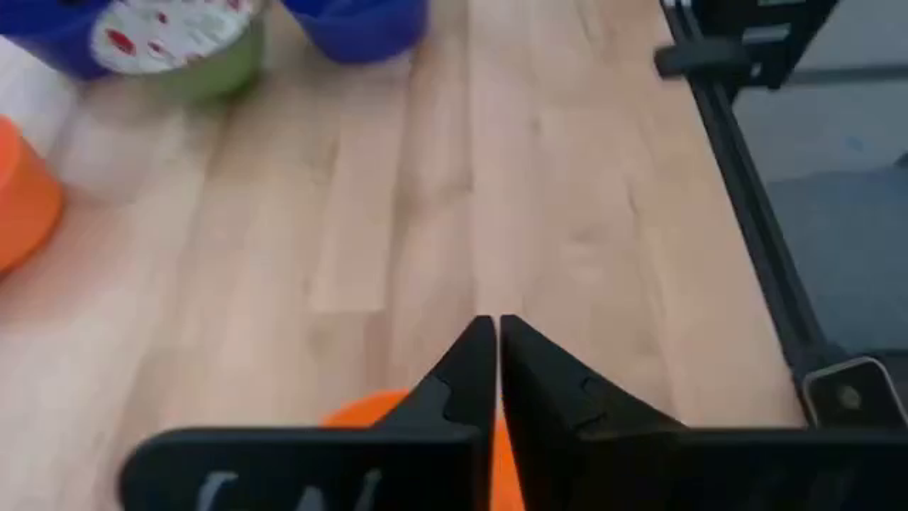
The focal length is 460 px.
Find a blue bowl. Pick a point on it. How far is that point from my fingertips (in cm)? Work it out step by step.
Where the fingertips would meet: at (500, 340), depth ≈ 11.0 cm
Blue bowl: at (361, 30), depth ≈ 32.6 cm
Forward = object depth − fingertip depth = 32.6 − 11.0 = 21.6 cm
Right of the fingertips ≈ -7.9 cm
Down from the fingertips ≈ -18.3 cm
Straight-line distance = √(forward² + right² + down²) = √(21.6² + (-7.9)² + (-18.3)²) = 29.4 cm
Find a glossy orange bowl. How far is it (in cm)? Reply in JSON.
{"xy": [30, 186], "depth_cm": 28.7}
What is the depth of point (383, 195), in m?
0.298
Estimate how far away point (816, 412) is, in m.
0.191
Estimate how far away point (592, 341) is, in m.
0.239
